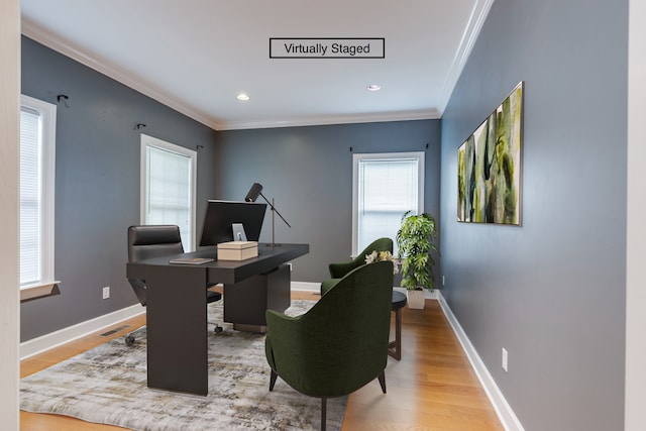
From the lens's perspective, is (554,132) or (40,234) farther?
(40,234)

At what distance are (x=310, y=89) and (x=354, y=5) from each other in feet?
4.94

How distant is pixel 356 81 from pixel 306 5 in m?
1.33

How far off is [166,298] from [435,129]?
157 inches

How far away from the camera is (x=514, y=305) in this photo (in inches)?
66.6

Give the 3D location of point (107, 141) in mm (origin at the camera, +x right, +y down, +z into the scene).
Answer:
(-2194, -750, 3287)

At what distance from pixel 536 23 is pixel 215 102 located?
3.71m

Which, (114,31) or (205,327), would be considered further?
(114,31)

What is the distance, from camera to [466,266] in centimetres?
280

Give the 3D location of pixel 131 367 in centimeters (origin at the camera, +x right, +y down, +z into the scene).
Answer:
(-140, 111, 236)

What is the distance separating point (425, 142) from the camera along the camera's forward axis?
15.0 ft

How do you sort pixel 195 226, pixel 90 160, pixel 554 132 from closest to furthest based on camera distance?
pixel 554 132 → pixel 90 160 → pixel 195 226

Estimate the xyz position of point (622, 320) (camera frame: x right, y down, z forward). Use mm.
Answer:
(842, 295, 908)

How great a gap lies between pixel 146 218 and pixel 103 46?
1.80 m

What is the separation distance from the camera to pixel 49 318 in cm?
274

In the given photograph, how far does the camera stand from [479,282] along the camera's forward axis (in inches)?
92.7

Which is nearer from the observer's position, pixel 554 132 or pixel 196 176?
pixel 554 132

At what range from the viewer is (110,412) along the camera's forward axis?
1.82 meters

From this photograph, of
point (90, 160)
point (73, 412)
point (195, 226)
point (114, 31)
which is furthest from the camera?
point (195, 226)

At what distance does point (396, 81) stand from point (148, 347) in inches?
130

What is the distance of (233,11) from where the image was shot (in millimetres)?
2332

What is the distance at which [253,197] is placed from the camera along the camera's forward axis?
9.45 feet

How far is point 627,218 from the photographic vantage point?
81cm
